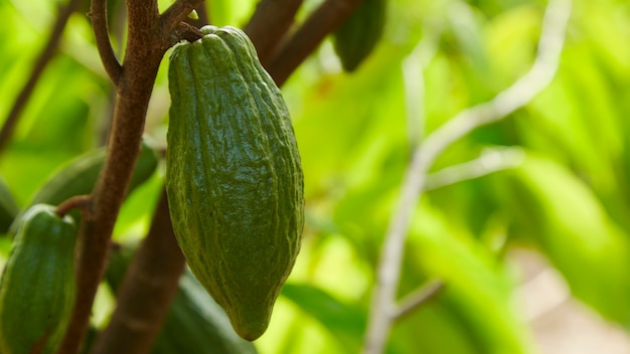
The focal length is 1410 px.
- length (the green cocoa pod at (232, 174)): 175 mm
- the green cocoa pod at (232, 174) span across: 75 mm
